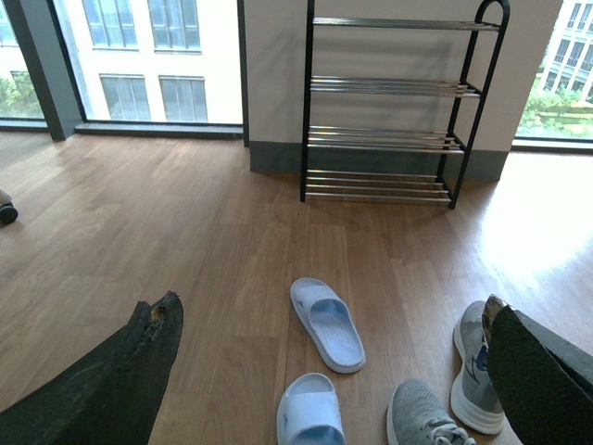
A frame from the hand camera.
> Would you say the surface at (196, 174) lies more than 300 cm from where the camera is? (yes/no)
no
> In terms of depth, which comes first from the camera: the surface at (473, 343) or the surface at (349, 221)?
surface at (473, 343)
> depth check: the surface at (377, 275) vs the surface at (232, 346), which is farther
surface at (377, 275)
